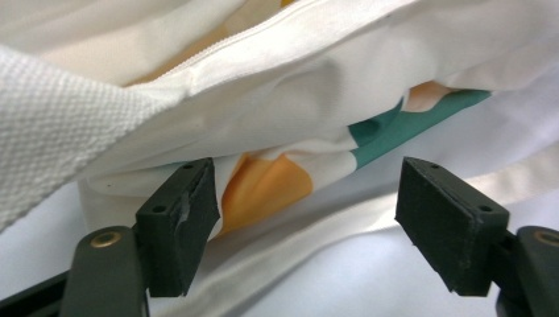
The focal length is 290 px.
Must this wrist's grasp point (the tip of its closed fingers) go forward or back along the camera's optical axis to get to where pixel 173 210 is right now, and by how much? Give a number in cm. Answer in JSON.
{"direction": "back", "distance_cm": 4.3}

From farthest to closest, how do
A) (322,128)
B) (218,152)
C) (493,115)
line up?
(493,115), (322,128), (218,152)

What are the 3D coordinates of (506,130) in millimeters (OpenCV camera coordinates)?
(202, -26, 253)

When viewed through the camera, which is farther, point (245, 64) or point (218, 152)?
point (218, 152)

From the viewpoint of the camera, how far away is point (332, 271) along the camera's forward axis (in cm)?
16.6

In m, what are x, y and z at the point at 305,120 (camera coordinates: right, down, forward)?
(0.011, -0.017, 0.127)

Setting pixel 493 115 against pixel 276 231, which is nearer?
pixel 276 231

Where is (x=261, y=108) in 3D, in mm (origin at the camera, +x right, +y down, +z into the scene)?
(-6, -16, 95)

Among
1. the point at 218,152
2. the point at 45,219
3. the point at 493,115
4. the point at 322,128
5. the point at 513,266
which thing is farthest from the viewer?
the point at 493,115

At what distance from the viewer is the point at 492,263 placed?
0.228 feet

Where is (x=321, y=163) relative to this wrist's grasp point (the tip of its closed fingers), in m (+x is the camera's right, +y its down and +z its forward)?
(0.015, -0.005, 0.059)

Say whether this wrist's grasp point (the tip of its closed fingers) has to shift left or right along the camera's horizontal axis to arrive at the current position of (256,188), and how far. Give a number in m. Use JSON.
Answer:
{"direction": "left", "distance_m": 0.021}

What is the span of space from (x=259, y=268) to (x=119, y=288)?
11.8 cm

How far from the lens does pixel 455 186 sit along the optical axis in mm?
80

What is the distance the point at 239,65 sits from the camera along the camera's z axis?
0.249 ft

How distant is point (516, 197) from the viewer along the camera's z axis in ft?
0.697

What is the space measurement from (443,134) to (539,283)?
21.0cm

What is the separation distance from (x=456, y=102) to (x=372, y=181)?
91 millimetres

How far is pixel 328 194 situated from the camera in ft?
0.635

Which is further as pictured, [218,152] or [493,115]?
[493,115]

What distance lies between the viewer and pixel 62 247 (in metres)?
0.151

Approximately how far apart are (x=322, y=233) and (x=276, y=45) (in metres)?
0.128

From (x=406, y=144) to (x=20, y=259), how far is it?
0.832ft

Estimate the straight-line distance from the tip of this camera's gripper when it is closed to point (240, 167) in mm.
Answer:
35

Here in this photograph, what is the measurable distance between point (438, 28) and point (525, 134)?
0.188 m

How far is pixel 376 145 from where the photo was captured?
194 mm

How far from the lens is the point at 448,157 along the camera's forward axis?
22.6 centimetres
